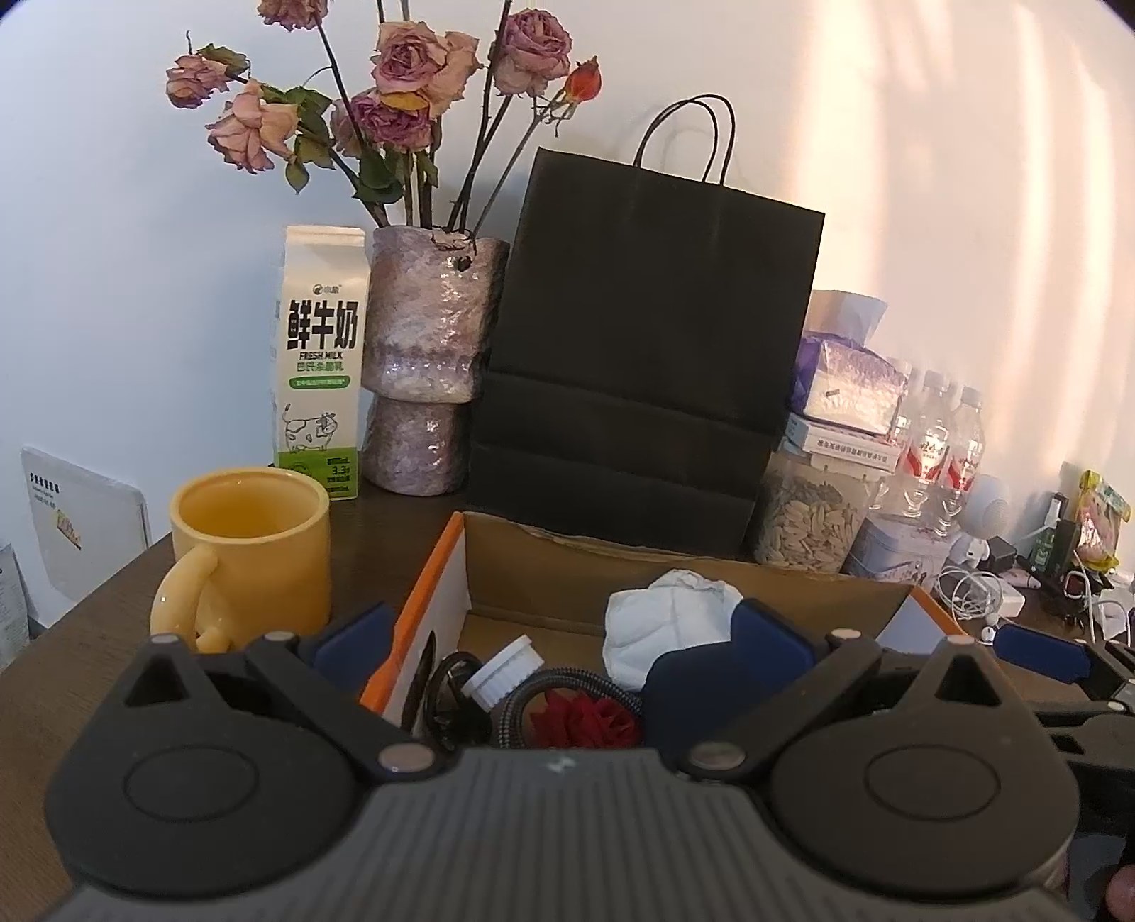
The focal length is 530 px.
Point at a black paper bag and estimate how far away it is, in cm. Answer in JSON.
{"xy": [639, 355], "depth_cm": 43.0}
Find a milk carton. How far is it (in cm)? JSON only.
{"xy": [320, 362], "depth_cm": 38.9}
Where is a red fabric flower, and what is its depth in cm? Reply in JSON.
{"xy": [586, 720], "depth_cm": 21.1}
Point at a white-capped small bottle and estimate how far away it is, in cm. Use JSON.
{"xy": [501, 671], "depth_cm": 22.0}
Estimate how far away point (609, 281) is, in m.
0.41
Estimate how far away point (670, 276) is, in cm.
40.8
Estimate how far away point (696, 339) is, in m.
0.42
